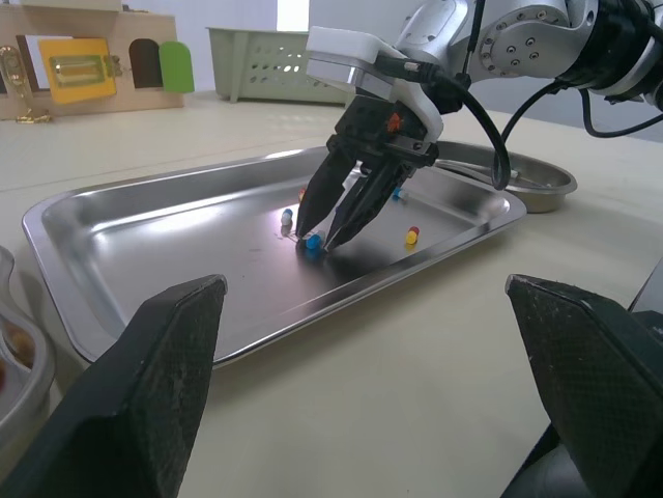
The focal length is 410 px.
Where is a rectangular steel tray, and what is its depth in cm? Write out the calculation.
Pixel: (111, 244)
Edge pixels: (50, 294), (525, 209)
Span in pixels = √((525 - 50)² + (294 - 209)²) = 483 px
Physical span ≈ 30.0 cm
Distance = focal length × physical span / span in pixels = 410 × 30.0 / 483 = 25.5 cm
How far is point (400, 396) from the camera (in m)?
0.169
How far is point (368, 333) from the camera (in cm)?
20.1
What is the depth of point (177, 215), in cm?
30.8
